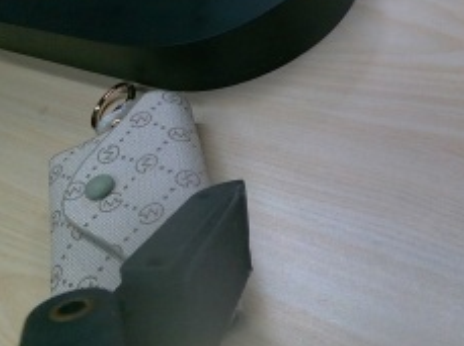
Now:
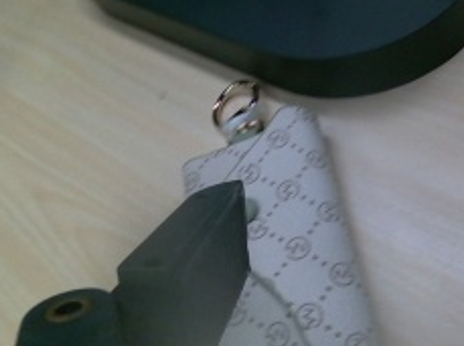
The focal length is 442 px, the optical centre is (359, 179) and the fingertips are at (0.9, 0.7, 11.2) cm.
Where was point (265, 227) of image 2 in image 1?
[120, 199]
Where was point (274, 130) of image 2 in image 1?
[137, 112]
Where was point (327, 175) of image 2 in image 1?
[190, 147]
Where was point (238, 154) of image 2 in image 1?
[100, 140]
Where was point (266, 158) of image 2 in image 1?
[126, 138]
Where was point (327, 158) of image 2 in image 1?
[194, 135]
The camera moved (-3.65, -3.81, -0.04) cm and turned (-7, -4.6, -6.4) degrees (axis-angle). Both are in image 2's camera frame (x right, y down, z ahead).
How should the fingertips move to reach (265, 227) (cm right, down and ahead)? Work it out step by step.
Same point in image 1: (120, 199)
Lens distortion: small
Without the rotation = (120, 199) rotated by (7, 4.6, 6.4) degrees = (165, 121)
Parallax in y = 121 - 227 = -106 px
Pixels from centre = 121 - 179 = -58 px
Depth = (focal length × move down - pixels from centre × move ahead) / parallax = (442 × (-3.81) - (-58) × (-0.04)) / (-106) = (-1684.02 - 2.32) / (-106) = -1686.34 / (-106) = 15.9 cm
Right of the camera = (x - centre x) × depth / focal length = (265 - 359) × 15.9 / 442 = -3.4 cm
Down from the camera = (y - centre y) × depth / focal length = (227 - 179) × 15.9 / 442 = 1.7 cm
Offset = (right, down, depth) - fingertips = (-3.4, 1.7, 15.9) - (0.9, 0.7, 11.2) = (-4.3, 1.0, 4.7) cm
Is that point where the fingertips would close? no
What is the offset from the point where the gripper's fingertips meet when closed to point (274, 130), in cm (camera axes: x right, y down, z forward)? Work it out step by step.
Same point in image 1: (137, 112)
Lens distortion: small
Without the rotation = (137, 112) rotated by (7, 4.6, 6.4) degrees = (186, 36)
Parallax in y = 36 - 130 = -94 px
Pixels from centre = 36 - 179 = -143 px
Depth = (focal length × move down - pixels from centre × move ahead) / parallax = (442 × (-3.81) - (-143) × (-0.04)) / (-94) = (-1684.02 - 5.72) / (-94) = -1689.74 / (-94) = 18.0 cm
Right of the camera = (x - centre x) × depth / focal length = (274 - 359) × 18.0 / 442 = -3.5 cm
Down from the camera = (y - centre y) × depth / focal length = (130 - 179) × 18.0 / 442 = -2.0 cm
Offset = (right, down, depth) - fingertips = (-3.5, -2.0, 18.0) - (0.9, 0.7, 11.2) = (-4.4, -2.7, 6.8) cm
Is that point where the fingertips would close? no
